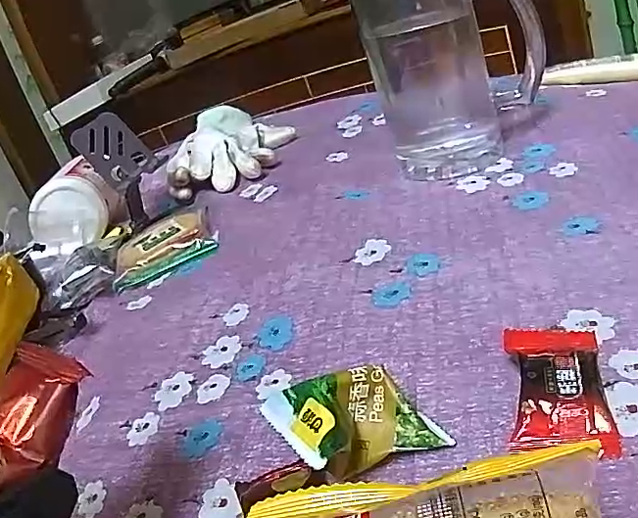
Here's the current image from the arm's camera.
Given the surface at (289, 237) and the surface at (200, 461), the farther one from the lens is the surface at (289, 237).
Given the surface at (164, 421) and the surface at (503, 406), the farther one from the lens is the surface at (164, 421).
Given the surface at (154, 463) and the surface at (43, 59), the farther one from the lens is the surface at (43, 59).
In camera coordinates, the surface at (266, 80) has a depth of 124.6 cm.
